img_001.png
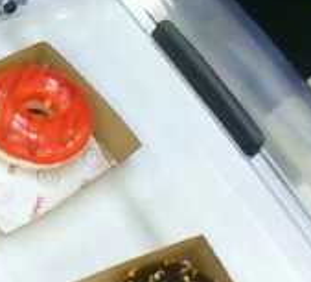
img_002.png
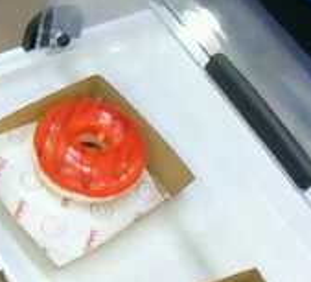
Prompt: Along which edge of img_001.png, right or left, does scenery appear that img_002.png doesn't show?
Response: right

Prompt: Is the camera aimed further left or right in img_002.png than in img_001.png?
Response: left

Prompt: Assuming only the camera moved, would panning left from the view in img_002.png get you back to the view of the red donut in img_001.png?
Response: no

